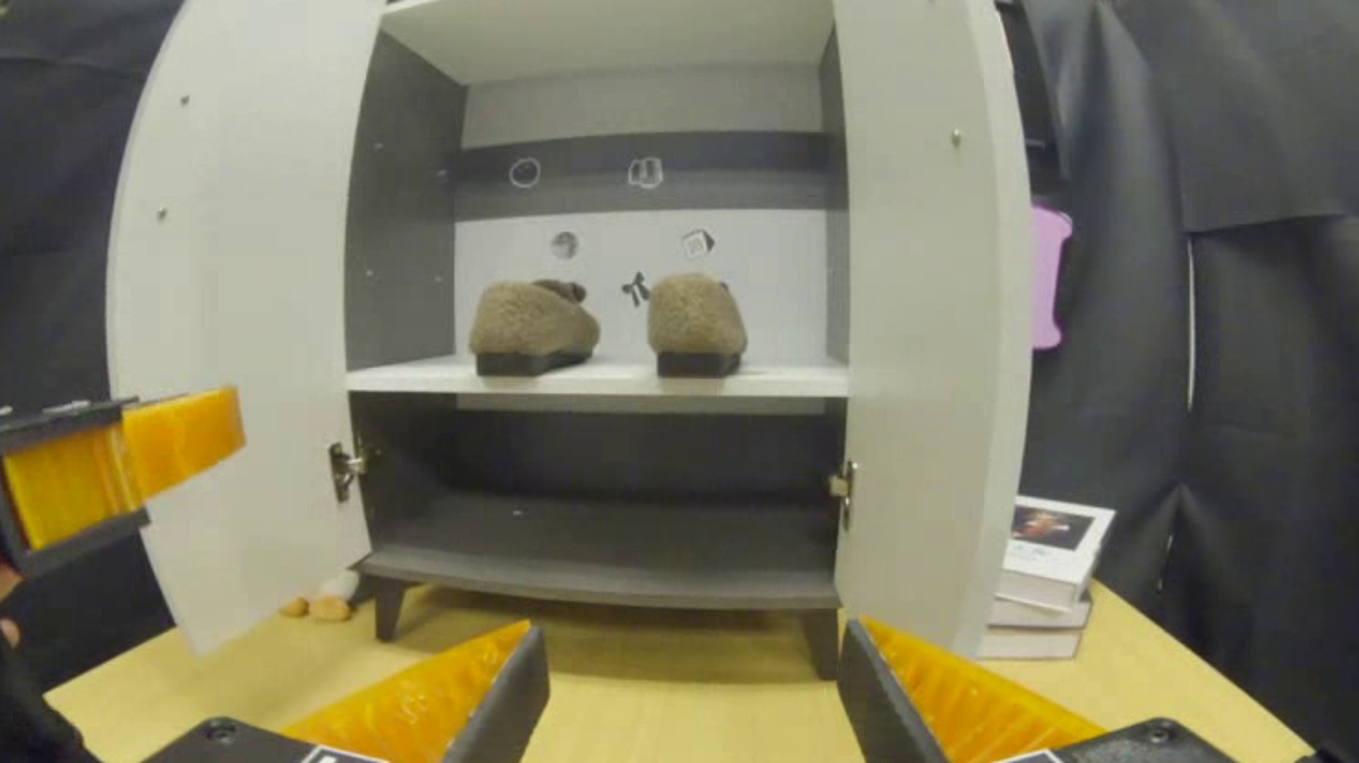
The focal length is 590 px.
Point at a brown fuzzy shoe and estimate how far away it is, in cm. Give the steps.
Position in the image: (694, 307)
Edges: (648, 325), (743, 325)
Size in the image = 743 − 648 = 95 px
Physical size ≈ 7.1 cm
Depth = focal length × physical size ÷ size in the image = 590 × 7.1 ÷ 95 = 44.1 cm
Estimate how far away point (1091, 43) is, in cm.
78.8
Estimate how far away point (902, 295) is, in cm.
32.6
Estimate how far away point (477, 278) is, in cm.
75.5
